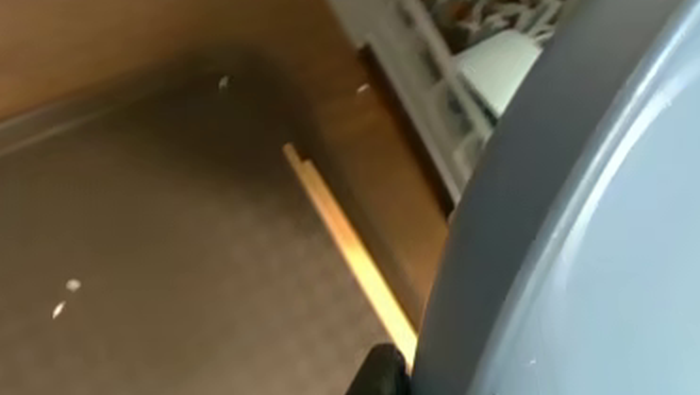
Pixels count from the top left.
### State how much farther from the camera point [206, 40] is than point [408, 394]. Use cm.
Approx. 38.3 centimeters.

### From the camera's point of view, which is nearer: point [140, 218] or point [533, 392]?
Point [533, 392].

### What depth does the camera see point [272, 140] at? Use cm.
Approx. 45.0 centimeters.

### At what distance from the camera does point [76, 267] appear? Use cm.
Approx. 40.5 centimeters.

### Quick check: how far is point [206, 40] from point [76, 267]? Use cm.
Approx. 18.2 centimeters.

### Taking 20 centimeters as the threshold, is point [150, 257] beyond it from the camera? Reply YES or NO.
YES.

